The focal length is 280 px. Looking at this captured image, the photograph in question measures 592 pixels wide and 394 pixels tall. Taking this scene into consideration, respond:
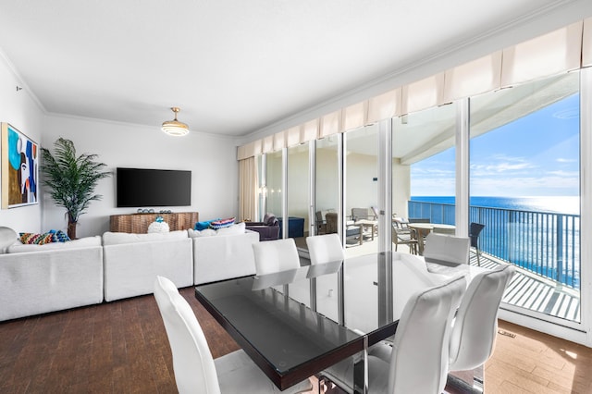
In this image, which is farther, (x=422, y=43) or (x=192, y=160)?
(x=192, y=160)

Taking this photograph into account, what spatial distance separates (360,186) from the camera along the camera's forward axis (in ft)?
13.8

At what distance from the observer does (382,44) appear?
9.29 ft

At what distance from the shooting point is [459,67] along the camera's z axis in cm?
278

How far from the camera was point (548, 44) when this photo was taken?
7.31 feet

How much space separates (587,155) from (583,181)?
0.21m

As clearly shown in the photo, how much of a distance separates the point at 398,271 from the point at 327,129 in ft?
9.47

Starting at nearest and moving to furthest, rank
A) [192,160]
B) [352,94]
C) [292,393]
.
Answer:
[292,393] → [352,94] → [192,160]

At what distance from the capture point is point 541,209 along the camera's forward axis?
2525 mm

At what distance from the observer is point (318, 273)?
2.05 m

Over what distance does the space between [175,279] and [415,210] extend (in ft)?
10.3

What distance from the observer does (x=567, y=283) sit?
2396 mm

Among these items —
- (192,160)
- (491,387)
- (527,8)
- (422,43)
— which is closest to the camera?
(491,387)

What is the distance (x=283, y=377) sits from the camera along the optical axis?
34.9 inches

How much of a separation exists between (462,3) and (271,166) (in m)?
4.75

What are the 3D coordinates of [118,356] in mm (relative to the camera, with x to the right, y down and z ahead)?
(-1342, 1209, 2117)

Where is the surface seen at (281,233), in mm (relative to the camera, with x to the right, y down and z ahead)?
(-307, 783, 5988)

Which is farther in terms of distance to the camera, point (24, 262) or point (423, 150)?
point (423, 150)

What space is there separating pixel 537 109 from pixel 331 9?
81.3 inches

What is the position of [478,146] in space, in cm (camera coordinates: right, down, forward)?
(189, -52, 289)

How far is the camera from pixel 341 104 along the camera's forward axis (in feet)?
14.1

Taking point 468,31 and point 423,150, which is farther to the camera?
point 423,150

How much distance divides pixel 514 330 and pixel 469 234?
0.92 metres
